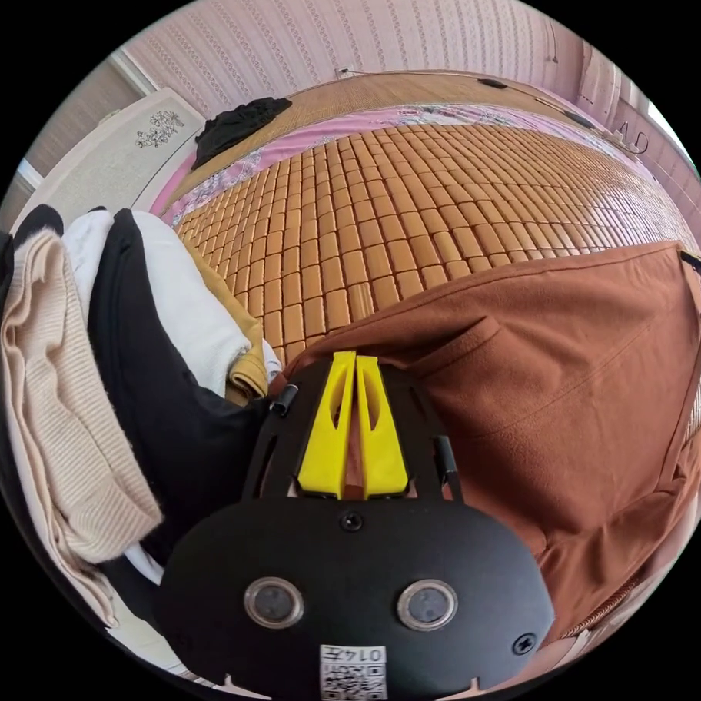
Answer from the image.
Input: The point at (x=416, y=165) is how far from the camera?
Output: Roughly 25.4 cm.
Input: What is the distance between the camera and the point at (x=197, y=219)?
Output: Roughly 39.0 cm.
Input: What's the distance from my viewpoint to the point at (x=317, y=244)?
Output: Roughly 24.9 cm.
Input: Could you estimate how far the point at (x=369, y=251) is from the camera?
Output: Roughly 22.7 cm.
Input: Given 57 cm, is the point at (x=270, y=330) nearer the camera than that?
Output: Yes.
